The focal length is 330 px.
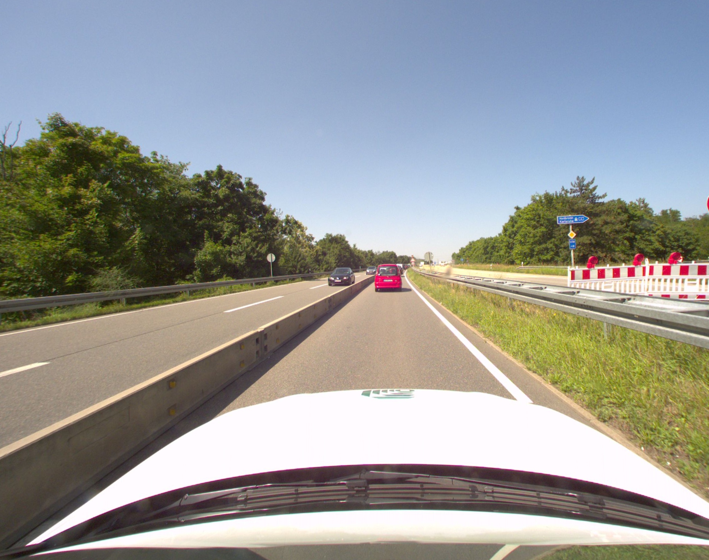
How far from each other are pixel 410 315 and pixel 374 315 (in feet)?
3.72

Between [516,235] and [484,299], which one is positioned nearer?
[484,299]

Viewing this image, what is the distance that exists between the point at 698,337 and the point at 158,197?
41394mm

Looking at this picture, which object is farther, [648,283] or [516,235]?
[516,235]

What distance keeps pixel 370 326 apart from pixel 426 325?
144cm

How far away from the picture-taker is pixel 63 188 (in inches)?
726

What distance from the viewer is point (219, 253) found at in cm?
2940

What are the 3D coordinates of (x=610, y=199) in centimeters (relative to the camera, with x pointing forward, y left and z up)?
(4342, -3704, 1135)

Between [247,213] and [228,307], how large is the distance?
24.5m

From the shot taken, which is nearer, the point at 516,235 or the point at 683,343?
the point at 683,343

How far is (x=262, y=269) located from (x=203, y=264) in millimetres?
6647

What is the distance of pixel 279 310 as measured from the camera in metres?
12.1

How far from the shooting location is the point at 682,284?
13.4m

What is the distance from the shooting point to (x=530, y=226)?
4591cm

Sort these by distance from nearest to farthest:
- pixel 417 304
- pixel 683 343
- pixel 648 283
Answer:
pixel 683 343, pixel 417 304, pixel 648 283

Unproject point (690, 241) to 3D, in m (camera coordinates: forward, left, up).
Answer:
(50.57, -57.57, 6.38)

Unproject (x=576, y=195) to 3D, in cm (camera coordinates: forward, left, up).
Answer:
(3965, -2909, 1077)

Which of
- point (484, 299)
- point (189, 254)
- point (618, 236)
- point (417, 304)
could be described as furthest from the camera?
point (618, 236)

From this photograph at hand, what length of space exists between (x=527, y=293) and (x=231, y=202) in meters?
37.7

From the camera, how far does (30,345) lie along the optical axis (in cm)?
755

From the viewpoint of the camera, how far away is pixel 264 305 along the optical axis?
13.8 m

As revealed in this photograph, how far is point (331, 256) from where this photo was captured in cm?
6862

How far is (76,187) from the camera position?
1884cm
